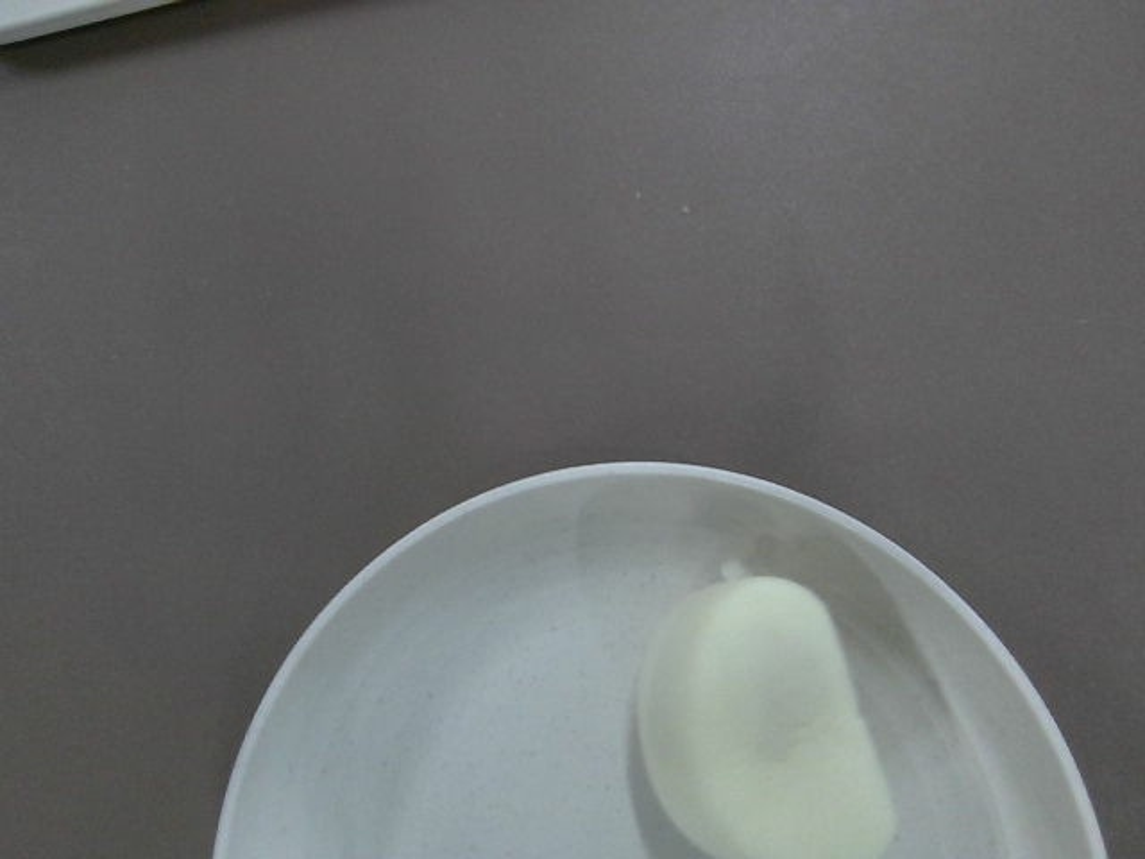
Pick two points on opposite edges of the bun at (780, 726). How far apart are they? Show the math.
Physical size ≈ 5.5 cm
Edge pixels: (644, 773), (857, 700)
Apparent size = sqrt((857 - 644)^2 + (773 - 700)^2) = 225 px
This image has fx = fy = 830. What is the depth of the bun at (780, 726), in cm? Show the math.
Depth = focal length * physical size / apparent size = 830 * 5.5 / 225 = 20.3 cm
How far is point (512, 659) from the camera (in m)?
0.214
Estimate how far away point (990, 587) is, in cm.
21.1
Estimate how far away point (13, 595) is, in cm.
24.5
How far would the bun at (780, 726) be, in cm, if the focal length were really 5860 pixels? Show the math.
Depth = focal length * physical size / apparent size = 5860 * 5.5 / 225 = 143.2 cm
